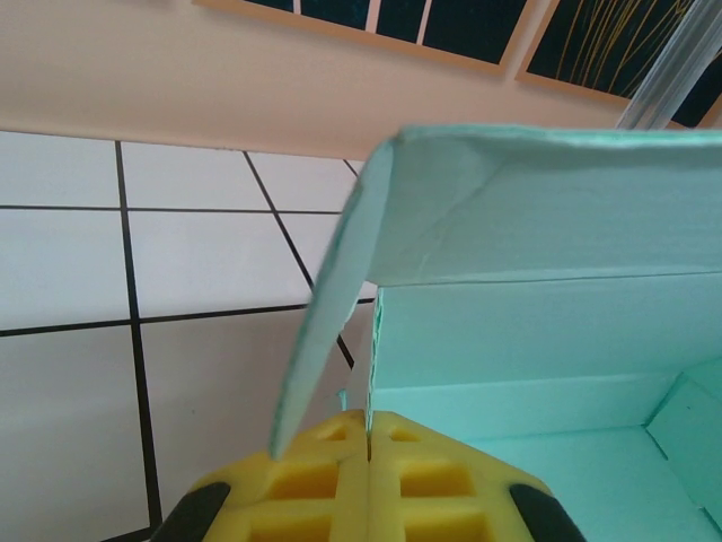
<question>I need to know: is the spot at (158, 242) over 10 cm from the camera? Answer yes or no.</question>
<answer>yes</answer>
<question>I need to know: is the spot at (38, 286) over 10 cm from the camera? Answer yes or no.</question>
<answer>yes</answer>
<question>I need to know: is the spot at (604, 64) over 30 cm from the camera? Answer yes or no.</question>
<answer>yes</answer>
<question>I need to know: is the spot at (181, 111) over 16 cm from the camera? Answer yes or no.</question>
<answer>yes</answer>
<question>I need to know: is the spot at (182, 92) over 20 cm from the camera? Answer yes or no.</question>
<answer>yes</answer>
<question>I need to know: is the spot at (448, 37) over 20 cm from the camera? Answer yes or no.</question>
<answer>yes</answer>
